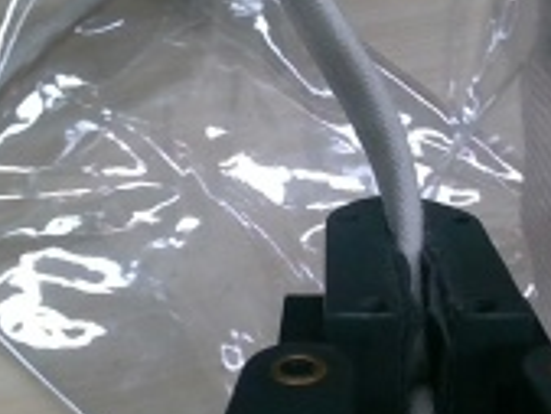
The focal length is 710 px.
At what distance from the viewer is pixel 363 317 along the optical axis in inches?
3.21

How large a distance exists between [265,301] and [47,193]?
0.10 meters

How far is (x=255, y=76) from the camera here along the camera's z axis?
318 millimetres

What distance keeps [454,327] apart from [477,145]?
0.803 feet

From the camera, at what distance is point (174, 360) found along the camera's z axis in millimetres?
276

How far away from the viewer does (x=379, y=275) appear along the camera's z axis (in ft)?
0.29

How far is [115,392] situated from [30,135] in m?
0.12

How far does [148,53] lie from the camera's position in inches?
12.69

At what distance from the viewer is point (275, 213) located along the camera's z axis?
0.30 m

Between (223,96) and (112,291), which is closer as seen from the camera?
(112,291)

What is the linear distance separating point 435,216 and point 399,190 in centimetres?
1.2

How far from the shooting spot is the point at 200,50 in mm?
323

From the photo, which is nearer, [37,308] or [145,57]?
[37,308]

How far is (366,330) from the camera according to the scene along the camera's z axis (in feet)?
0.27

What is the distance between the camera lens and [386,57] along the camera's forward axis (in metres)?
0.33

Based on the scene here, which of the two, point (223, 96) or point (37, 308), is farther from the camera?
point (223, 96)

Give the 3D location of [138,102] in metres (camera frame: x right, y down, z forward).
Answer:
(-0.058, -0.045, 0.314)

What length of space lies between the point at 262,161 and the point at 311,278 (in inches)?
2.18

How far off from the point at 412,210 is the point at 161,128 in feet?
0.72

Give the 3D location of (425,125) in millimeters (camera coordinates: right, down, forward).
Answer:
(68, -36, 314)

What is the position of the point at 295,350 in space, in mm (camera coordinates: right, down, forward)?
(2, 16, 77)
